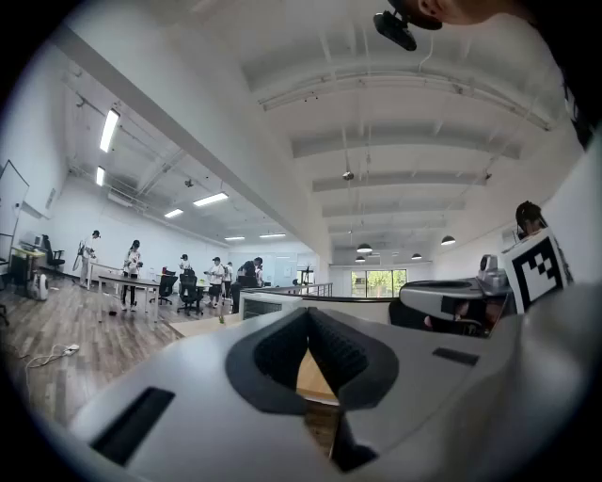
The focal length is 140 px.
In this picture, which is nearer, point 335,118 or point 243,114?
point 243,114

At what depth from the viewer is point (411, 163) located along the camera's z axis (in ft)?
8.367

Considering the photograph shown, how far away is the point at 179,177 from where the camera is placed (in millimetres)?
2811

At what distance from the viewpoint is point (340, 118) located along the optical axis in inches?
73.20

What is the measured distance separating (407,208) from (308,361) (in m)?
5.085

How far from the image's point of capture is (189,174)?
9.263 feet

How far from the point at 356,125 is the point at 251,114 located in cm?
170.0

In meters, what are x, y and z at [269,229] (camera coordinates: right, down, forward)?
(-1.415, -0.391, 5.714)

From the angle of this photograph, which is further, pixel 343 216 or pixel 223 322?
pixel 343 216

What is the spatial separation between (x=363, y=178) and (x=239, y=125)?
3.107 m

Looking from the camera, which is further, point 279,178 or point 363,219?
point 363,219

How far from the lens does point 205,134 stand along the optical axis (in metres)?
0.895

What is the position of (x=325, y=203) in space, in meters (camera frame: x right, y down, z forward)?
(0.712, -1.127, 4.452)

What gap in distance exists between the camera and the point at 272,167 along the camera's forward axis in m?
1.964

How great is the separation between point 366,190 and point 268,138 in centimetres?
293.6

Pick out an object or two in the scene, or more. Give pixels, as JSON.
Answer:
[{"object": "distant toaster oven", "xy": [265, 302]}]

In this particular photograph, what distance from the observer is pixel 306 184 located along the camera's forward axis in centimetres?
345.8

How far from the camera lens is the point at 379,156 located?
8.393 feet
